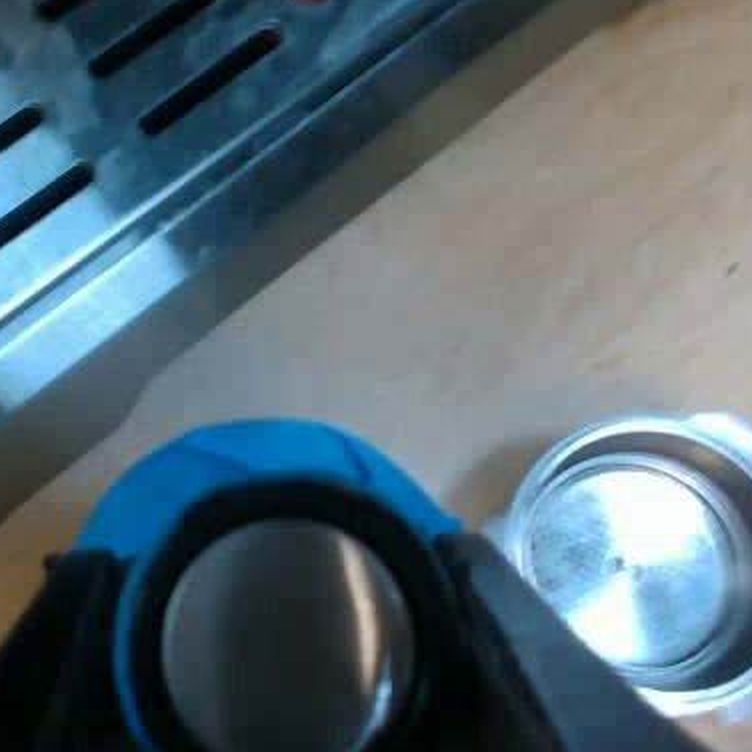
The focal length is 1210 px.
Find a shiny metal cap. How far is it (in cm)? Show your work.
Location: (289, 637)
Endpoints: (195, 558), (373, 736)
Apparent size = sqrt((373 - 195)^2 + (736 - 558)^2) = 252 px
True size: about 1.8 cm
Depth = focal length * true size / apparent size = 1210 * 1.8 / 252 = 8.6 cm
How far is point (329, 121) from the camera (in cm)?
24.4
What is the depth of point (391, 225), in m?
0.298
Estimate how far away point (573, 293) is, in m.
0.297
